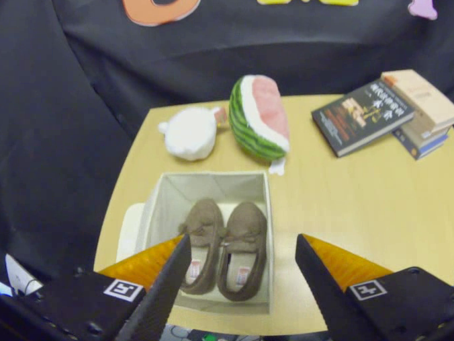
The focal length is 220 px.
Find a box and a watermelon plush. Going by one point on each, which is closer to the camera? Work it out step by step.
Box: pixel (154, 218), depth ≈ 30.2 cm
Watermelon plush: pixel (255, 111), depth ≈ 50.7 cm
Compare the depths: 30.2 < 50.7
Answer: box
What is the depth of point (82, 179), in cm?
73.1
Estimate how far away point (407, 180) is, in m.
0.451
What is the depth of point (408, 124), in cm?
49.5
